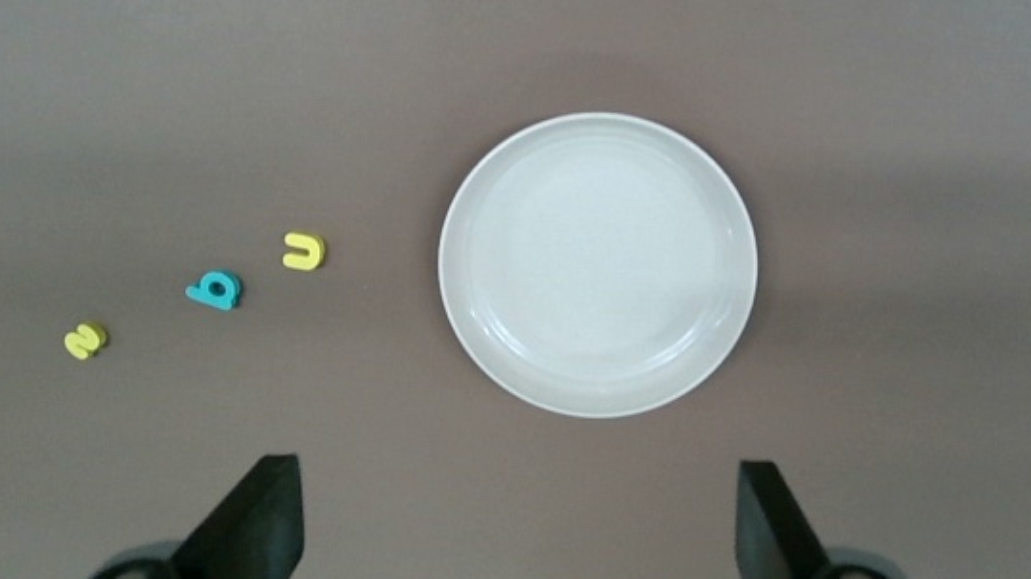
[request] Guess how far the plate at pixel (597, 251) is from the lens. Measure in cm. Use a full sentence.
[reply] From where the picture was taken, the plate at pixel (597, 251) is about 47.9 cm away.
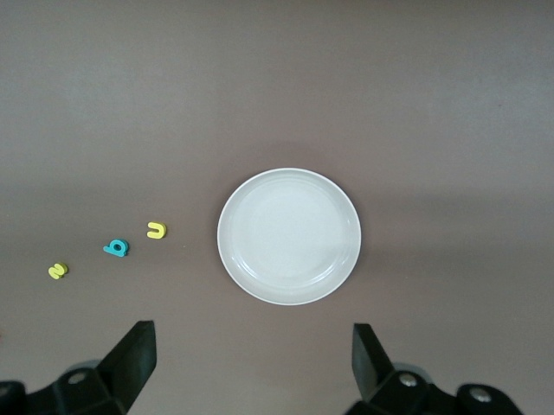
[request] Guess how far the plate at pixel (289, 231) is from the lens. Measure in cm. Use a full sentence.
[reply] From where the picture was taken, the plate at pixel (289, 231) is about 48.2 cm away.
